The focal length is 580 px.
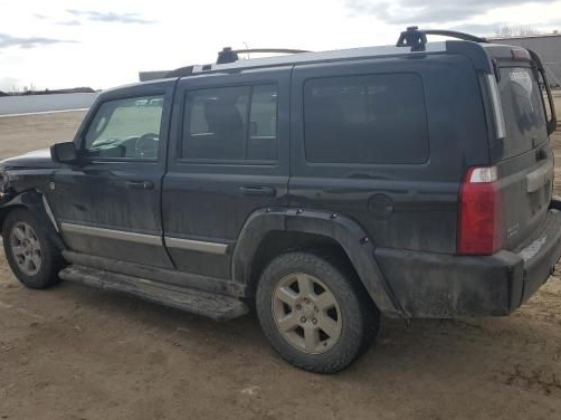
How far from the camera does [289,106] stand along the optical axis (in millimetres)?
3561

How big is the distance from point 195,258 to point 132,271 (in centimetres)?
75

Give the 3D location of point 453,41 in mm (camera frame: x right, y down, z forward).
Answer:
(922, -898, 3063)

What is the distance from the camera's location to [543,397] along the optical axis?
3190 millimetres

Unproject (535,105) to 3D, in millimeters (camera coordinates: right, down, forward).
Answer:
(1680, -687, 3769)

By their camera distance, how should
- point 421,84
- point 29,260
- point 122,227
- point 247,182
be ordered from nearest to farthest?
point 421,84 → point 247,182 → point 122,227 → point 29,260

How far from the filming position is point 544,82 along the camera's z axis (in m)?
4.03

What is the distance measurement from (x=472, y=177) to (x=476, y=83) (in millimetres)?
485

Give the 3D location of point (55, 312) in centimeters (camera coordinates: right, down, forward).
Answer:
(-189, 86, 484)

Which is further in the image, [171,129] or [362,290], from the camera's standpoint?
[171,129]

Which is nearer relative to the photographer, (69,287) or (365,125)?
(365,125)

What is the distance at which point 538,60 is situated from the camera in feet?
13.0

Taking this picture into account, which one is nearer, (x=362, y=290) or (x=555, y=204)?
(x=362, y=290)

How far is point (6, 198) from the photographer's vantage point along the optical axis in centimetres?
539

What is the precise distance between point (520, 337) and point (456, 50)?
206 centimetres

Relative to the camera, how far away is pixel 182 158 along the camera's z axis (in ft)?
13.5

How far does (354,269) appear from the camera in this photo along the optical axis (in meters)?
3.44

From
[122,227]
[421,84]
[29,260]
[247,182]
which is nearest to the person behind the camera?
[421,84]

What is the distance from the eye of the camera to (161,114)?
13.9 feet

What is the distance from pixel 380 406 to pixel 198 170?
1936 millimetres

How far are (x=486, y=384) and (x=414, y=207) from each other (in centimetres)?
119

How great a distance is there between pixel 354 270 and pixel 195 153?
1425 millimetres

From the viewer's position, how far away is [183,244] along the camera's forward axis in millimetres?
4102
